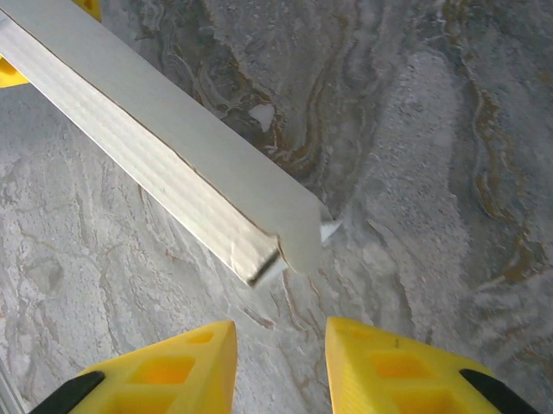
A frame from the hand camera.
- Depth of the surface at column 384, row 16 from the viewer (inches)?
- 9.6 in.
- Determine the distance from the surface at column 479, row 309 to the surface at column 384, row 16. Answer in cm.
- Straight line: 21.3 cm.
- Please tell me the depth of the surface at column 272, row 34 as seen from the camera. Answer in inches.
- It's about 10.2 in away.
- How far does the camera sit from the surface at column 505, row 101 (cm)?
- I'd estimate 22.2 cm.
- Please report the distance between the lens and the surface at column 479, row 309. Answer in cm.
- The surface at column 479, row 309 sits about 21.1 cm away.
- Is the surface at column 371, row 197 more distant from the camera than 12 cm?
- yes
